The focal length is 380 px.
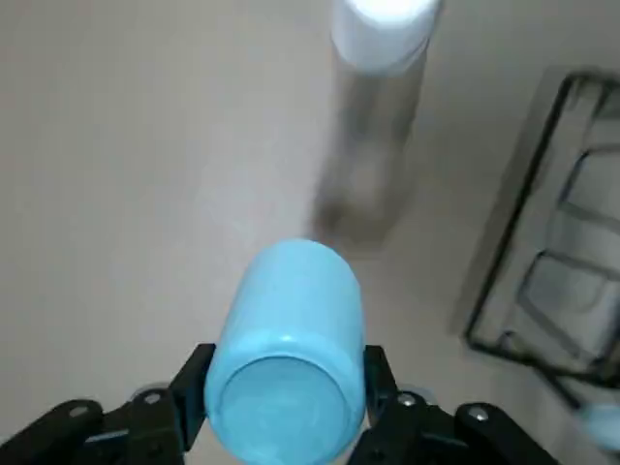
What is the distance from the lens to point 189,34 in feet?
1.019

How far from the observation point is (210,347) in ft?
0.466

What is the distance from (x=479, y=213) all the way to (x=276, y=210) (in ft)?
0.568

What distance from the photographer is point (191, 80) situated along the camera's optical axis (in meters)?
0.318

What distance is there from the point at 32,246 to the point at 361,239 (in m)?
0.319

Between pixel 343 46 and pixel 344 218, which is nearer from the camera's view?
pixel 343 46

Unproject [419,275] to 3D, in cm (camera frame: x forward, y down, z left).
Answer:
(33.2, 3.3, -9.6)

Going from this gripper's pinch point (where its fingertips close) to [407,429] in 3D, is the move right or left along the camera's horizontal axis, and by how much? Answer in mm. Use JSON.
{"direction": "right", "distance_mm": 31}

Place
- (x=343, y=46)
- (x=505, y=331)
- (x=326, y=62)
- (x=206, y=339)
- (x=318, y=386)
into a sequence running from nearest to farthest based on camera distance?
(x=318, y=386) < (x=343, y=46) < (x=326, y=62) < (x=505, y=331) < (x=206, y=339)

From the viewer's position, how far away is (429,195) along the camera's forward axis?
12.48 inches

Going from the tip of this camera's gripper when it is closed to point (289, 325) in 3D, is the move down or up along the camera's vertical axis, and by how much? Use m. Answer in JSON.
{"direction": "up", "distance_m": 0.022}

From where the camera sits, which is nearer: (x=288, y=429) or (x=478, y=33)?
(x=288, y=429)

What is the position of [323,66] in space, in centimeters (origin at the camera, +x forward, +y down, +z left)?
(30.5, -14.0, -0.9)

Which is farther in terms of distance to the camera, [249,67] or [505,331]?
[505,331]

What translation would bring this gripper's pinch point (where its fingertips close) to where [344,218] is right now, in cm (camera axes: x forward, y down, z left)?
(17.3, -6.8, -3.7)

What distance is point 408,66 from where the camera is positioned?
0.296m

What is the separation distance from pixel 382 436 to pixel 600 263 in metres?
0.322

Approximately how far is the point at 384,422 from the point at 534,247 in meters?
0.283

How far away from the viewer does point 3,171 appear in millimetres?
352

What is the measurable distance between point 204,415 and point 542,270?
0.992ft

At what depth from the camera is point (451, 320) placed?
0.336m

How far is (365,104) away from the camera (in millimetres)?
308

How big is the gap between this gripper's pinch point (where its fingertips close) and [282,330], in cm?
4.3

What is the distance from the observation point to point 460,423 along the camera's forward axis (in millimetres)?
98

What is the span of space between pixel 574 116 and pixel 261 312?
0.993 ft

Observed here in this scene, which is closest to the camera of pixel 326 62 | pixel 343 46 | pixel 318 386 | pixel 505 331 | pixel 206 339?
pixel 318 386

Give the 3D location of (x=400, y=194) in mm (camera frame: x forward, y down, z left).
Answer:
(320, -37, -75)
